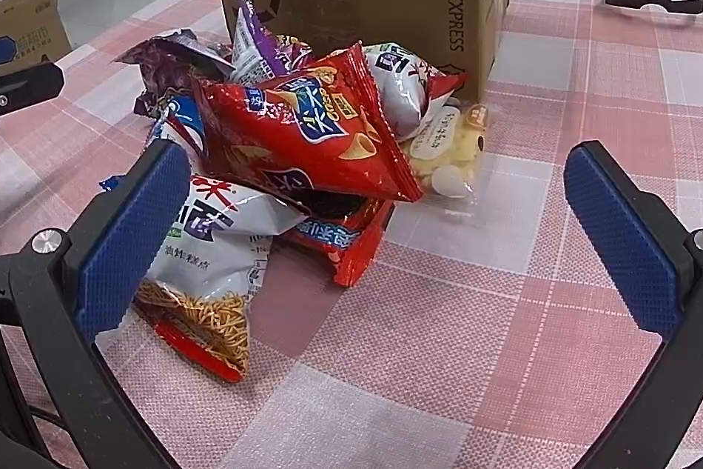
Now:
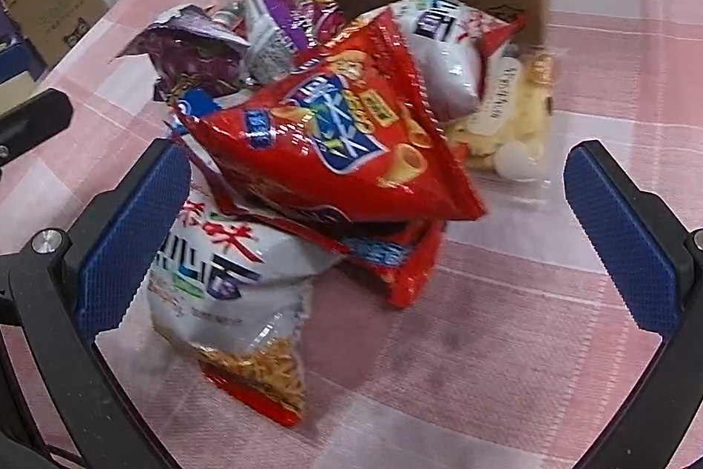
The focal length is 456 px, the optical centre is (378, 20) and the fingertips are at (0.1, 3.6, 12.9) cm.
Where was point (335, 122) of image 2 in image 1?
[312, 106]
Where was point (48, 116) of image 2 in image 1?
[42, 83]
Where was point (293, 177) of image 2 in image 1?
[275, 140]
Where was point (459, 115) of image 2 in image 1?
[405, 134]
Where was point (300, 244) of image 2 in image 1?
[270, 201]
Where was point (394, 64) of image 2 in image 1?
[358, 83]
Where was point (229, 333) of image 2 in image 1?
[194, 276]
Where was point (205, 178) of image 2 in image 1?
[195, 153]
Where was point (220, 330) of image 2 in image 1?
[187, 271]
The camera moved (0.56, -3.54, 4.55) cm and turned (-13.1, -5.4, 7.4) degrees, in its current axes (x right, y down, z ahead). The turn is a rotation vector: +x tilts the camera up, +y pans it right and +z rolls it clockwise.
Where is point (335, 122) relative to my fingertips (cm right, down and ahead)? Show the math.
Match in image 1: (312, 106)
Lens distortion: small
With the camera's turn undone = (312, 106) rotated by (13.1, 5.4, -7.4) degrees = (361, 5)
Shift in y = 5 - 122 = -117 px
Pixels from centre = 5 - 20 = -15 px
Depth = (focal length * move down - pixels from centre * move ahead) / shift = (456 * (-3.54) - (-15) * 4.55) / (-117) = (-1614.24 - (-68.25)) / (-117) = -1545.99 / (-117) = 13.2 cm
Right of the camera = (x - centre x) * depth / focal length = (335 - 378) * 13.2 / 456 = -1.2 cm
Down from the camera = (y - centre y) * depth / focal length = (122 - 20) * 13.2 / 456 = 3.0 cm
From the fingertips = (right, down, depth) - fingertips = (-1.2, 3.0, 13.2) - (0.1, 3.6, 12.9) = (-1.3, -0.6, 0.3) cm
Would closing now pinch that exact spot? yes
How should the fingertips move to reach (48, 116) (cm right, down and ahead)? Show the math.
Match in image 1: (42, 83)
Lens distortion: noticeable, but triangulation still works here
With the camera's turn undone = (42, 83) rotated by (13.1, 5.4, -7.4) degrees = (112, 15)
Shift in y = 15 - 116 = -101 px
Pixels from centre = 15 - 20 = -5 px
Depth = (focal length * move down - pixels from centre * move ahead) / shift = (456 * (-3.54) - (-5) * 4.55) / (-101) = (-1614.24 - (-22.75)) / (-101) = -1591.49 / (-101) = 15.8 cm
Right of the camera: about -14.5 cm
Down from the camera: about 4.2 cm
From the fingertips = (right, down, depth) - fingertips = (-14.5, 4.2, 15.8) - (0.1, 3.6, 12.9) = (-14.6, 0.6, 2.9) cm
Would closing now pinch that exact spot? no
